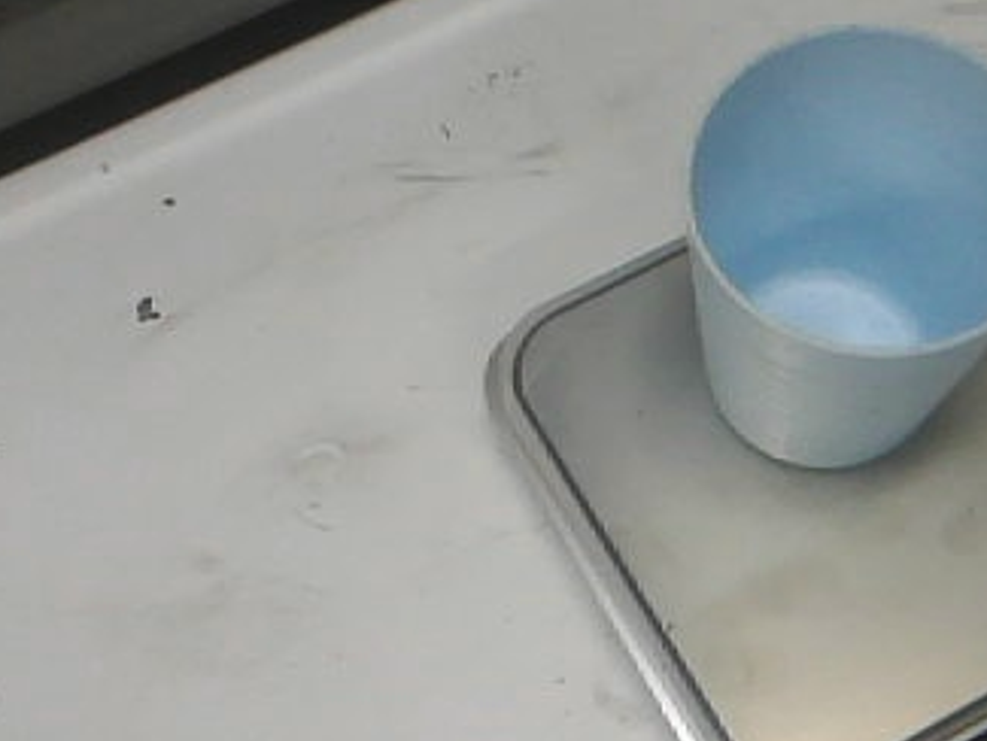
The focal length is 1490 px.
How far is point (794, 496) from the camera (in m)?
0.361
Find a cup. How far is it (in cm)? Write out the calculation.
Location: (873, 177)
Opposite edges: (876, 28), (876, 457)
Size in the image = 457 - 28 = 429 px
Real size ≈ 9.5 cm
Distance from the camera = focal length * real size / size in the image = 1490 * 9.5 / 429 = 33.0 cm
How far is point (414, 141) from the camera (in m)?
0.442
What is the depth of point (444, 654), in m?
0.385
